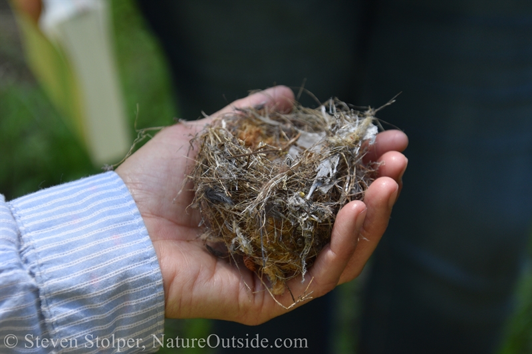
Looking at this photo, what's the depth of pixel (211, 191)? -> About 13.3 inches.
camera to pixel (410, 74) distance pls -> Somewhere near 16.9 inches.
20 inches: is the shirt cuff at (92, 264) farther than that from the camera? -> no
How distant is the bird's nest at (280, 183) from pixel (203, 165)? -> They're about 1.7 inches apart.
Could you tell me how far apart pixel (410, 74) and the shirt cuff at (92, 264) really are? -> They're about 9.2 inches apart.
Need depth of the bird's nest at (280, 183) from the camera. -> It's about 13.0 inches away.
What is the direct line distance between pixel (211, 191) and pixel (58, 250)? -> Straight line: 3.1 inches.
